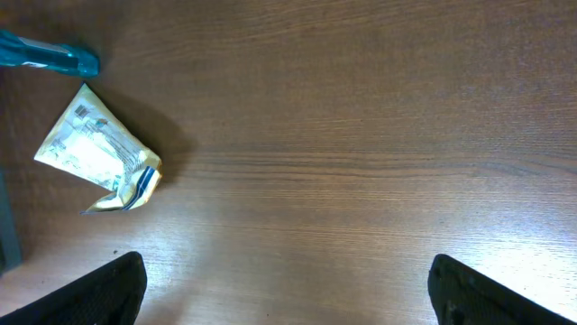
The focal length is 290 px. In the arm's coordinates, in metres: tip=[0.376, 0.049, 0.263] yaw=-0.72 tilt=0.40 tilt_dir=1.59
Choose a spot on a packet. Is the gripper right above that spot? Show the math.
Packet: pixel (91, 148)
Where the gripper would land: (348, 161)
Gap right in the image ≈ -0.347 m
Gap up in the image ≈ 0.010 m
Image right, in the arm's axes = (cos(yaw), sin(yaw)) = (cos(-0.72), sin(-0.72)) = (0.752, -0.659)
Image up, in the arm's axes = (-sin(yaw), cos(yaw)) = (0.659, 0.752)
Move = gap right × image right + gap up × image up = -0.347 × (0.752, -0.659) + 0.010 × (0.659, 0.752) = (-0.254, 0.236) m
Target = tip + move = (0.376, 0.049) + (-0.254, 0.236) = (0.122, 0.285) m
Distance to move = √((-0.254)² + 0.236²) = 0.347 m
Lined up (within 0.02 m)? 0.347 ≥ 0.02, so no
